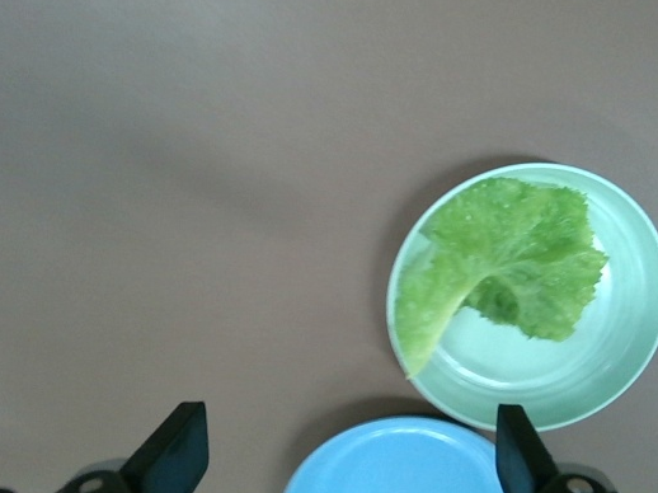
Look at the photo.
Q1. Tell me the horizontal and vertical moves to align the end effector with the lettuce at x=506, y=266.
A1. right: 9.4 cm; up: 3.3 cm

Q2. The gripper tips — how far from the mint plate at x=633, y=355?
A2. approx. 27.4 cm

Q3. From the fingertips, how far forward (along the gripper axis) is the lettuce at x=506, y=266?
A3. approx. 17.5 cm

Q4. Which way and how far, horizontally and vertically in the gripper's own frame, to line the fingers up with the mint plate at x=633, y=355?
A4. right: 19.3 cm; down: 3.5 cm

